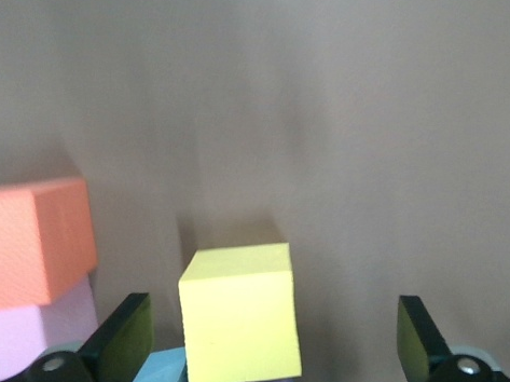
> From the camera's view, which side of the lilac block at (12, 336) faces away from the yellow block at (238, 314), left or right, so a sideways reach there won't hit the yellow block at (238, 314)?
left
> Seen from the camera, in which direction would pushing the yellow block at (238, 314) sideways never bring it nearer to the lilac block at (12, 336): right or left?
right
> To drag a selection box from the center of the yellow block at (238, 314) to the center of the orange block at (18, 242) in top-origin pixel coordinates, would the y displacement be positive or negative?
negative
